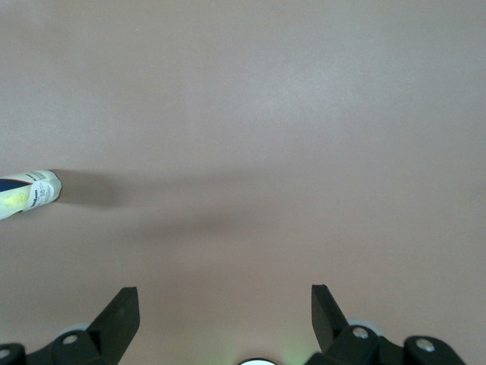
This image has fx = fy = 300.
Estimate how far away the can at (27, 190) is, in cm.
55.8
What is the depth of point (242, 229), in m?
0.64
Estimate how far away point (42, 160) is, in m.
0.63
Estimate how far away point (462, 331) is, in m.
0.67
